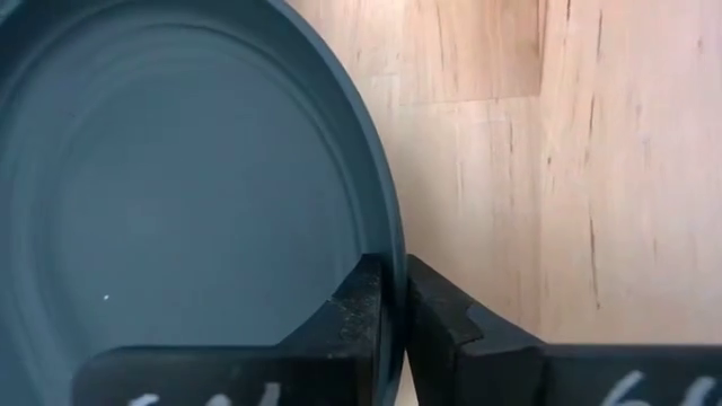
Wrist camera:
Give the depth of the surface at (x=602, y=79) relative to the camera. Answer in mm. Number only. 114
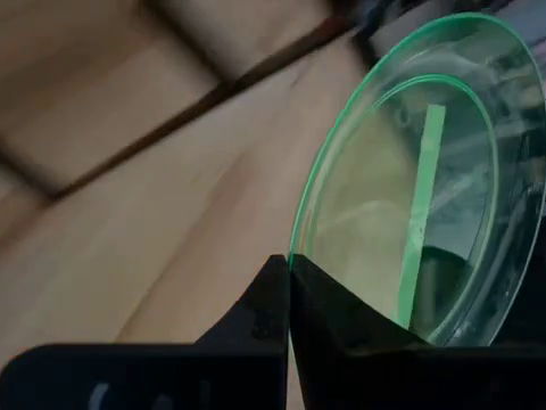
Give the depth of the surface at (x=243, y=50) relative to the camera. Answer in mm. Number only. 343
